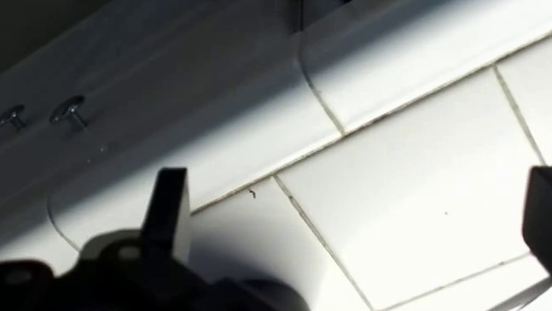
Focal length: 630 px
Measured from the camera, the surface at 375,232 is 32.0 cm away.
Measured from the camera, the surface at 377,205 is 31.0 cm away.
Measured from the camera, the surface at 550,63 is 26.6 cm away.
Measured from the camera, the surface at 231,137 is 29.0 cm away.
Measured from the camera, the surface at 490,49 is 26.3 cm away.
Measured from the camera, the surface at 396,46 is 26.3 cm away.
